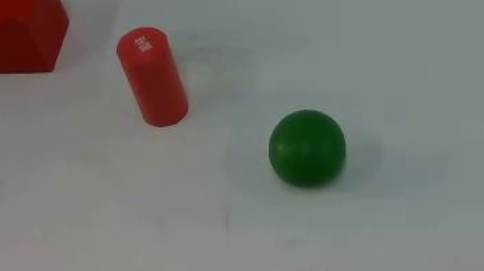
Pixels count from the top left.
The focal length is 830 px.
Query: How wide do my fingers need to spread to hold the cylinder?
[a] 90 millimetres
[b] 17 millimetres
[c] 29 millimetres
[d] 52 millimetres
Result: c
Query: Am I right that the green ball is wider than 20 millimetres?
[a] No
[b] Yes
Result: b
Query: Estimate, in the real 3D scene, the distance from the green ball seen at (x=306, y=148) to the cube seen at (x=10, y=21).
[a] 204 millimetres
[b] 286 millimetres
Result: a
